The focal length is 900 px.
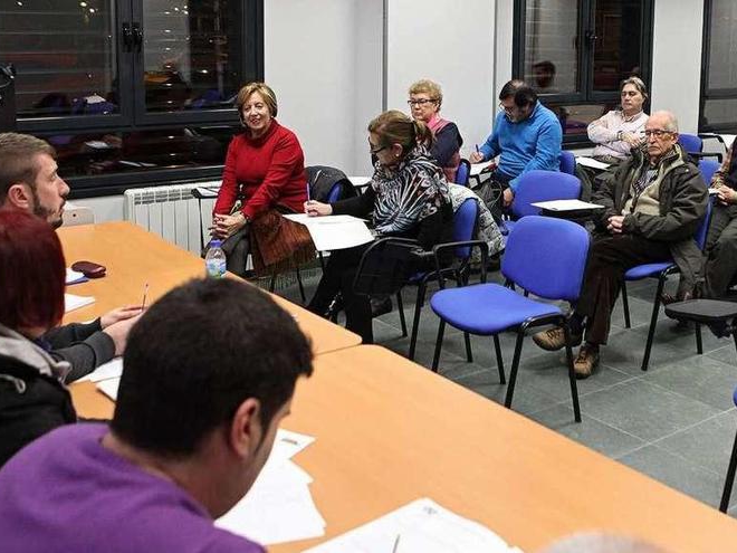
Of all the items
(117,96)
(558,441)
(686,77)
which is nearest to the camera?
(558,441)

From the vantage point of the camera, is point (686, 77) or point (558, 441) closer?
point (558, 441)

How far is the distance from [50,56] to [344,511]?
14.8ft

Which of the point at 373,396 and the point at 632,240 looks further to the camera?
the point at 632,240

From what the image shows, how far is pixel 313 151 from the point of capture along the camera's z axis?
21.2 feet

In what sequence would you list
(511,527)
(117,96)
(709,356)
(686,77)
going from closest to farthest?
(511,527), (709,356), (117,96), (686,77)

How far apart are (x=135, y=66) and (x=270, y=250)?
1553mm

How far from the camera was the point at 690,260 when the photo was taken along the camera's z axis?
15.3 feet

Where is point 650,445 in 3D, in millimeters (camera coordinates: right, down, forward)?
(1135, 680, 3678)

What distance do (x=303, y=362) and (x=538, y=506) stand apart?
85 cm

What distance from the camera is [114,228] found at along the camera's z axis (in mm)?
4326

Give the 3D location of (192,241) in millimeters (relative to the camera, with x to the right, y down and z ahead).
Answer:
(-1151, -227, 5865)

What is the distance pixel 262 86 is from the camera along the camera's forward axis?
5.05m

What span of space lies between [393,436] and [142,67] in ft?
13.8

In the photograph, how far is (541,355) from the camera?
15.4 ft

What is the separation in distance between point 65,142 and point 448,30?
2858mm

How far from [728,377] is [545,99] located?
392 cm

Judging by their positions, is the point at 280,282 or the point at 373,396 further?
the point at 280,282

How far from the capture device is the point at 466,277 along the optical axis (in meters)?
4.83

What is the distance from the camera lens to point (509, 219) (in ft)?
20.0

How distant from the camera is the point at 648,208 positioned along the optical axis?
4.81 metres

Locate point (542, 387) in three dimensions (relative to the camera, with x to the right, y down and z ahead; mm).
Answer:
(816, 520, 4274)

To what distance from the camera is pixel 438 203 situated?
455 cm
